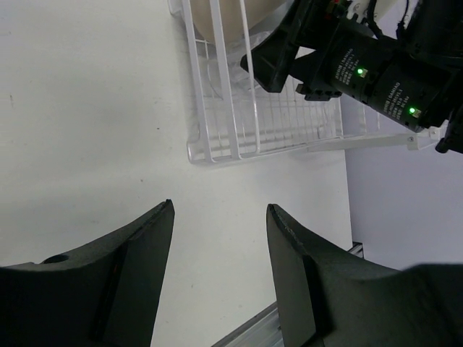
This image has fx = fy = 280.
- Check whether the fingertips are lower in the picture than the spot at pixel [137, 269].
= no
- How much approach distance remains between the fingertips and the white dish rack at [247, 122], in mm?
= 324
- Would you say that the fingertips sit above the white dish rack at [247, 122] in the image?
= no
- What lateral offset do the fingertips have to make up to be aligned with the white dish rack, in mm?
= right: 32
